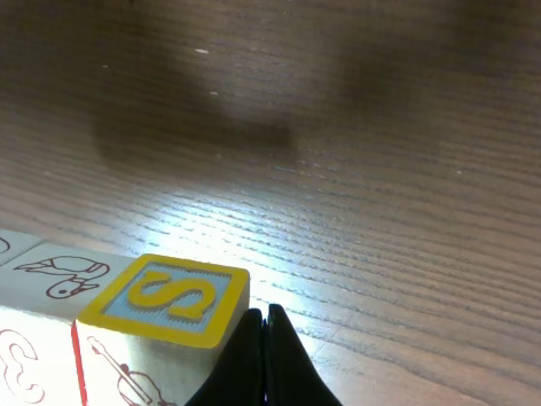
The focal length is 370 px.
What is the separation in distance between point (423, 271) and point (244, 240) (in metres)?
0.08

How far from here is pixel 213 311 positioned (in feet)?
0.26

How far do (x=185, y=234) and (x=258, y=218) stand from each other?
35mm

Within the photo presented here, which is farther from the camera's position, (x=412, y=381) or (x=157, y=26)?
(x=412, y=381)

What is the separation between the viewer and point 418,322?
0.17 m

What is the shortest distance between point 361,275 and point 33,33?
179mm

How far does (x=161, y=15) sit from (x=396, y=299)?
0.16 metres

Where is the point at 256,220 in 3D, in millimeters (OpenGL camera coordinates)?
(-6, -8, -164)

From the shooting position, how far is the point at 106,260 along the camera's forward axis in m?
0.09

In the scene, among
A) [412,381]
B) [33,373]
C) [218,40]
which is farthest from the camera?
[412,381]

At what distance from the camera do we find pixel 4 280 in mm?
81

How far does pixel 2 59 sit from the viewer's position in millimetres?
160

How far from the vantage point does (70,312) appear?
74 mm

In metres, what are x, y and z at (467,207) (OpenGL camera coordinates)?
(0.080, -0.002, -0.155)

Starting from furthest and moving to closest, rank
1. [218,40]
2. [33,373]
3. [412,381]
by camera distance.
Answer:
[412,381] > [218,40] > [33,373]

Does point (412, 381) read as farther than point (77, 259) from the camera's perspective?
Yes

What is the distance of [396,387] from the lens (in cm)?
17.4

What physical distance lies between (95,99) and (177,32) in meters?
0.05

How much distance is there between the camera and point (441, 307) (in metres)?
0.17

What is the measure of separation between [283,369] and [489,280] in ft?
0.43

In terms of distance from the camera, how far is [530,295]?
0.16 meters

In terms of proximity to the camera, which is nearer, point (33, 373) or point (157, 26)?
point (33, 373)

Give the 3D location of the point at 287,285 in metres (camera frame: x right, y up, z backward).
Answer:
(0.007, -0.037, -0.169)
